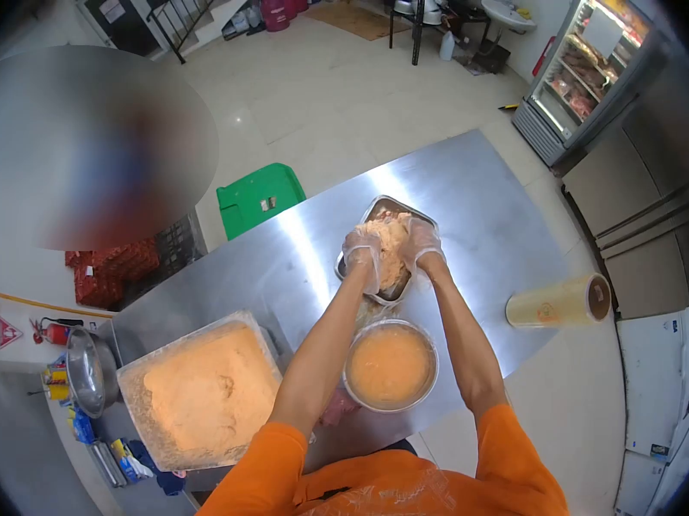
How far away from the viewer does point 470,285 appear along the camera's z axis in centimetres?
65.2

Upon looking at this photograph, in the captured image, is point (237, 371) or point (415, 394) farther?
point (237, 371)

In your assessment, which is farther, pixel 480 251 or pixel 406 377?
pixel 480 251

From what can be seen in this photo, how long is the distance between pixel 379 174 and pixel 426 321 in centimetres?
44.9

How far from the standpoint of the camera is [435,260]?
474mm

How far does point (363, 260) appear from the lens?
0.488 m

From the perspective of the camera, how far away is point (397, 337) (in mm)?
572

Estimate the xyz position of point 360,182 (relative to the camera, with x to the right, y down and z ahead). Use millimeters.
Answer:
(50, -226, 766)

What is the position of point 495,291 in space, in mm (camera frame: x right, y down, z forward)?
(406, 89, 628)

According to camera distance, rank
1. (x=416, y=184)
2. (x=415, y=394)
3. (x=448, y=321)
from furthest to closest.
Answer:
(x=416, y=184) → (x=415, y=394) → (x=448, y=321)

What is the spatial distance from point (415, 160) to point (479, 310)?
487 millimetres

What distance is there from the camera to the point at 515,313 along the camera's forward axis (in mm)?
600

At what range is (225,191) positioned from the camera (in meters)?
1.127

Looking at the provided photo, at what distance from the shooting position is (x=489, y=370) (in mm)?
337

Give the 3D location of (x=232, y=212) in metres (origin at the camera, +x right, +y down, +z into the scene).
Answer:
(-0.497, -0.205, 1.089)

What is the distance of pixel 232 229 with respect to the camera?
1.079m

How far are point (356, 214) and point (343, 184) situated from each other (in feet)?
0.343

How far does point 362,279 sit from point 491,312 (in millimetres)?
411

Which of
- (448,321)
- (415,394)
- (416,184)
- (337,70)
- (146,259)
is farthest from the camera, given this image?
(337,70)

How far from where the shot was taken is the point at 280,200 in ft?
3.572

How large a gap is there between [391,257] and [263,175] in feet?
2.596

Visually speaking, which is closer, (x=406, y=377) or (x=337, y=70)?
(x=406, y=377)

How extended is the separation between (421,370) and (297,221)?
0.514 metres
